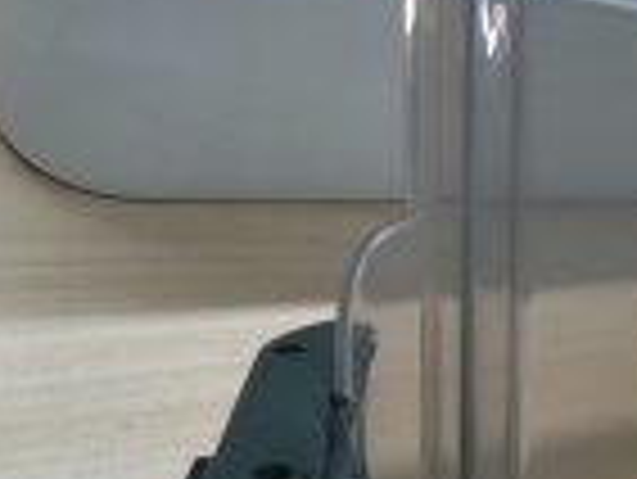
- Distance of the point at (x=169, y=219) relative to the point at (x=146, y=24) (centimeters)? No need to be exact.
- Just about 6 centimeters.
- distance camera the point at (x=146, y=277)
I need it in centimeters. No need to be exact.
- The point at (x=146, y=277) sits about 22 centimeters away.
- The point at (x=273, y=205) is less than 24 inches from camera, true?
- yes
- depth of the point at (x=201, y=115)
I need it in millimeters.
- About 211 millimeters.
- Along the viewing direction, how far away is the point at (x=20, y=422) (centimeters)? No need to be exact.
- About 19 centimeters.
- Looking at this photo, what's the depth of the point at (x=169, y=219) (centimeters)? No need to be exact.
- Roughly 23 centimeters from the viewpoint.
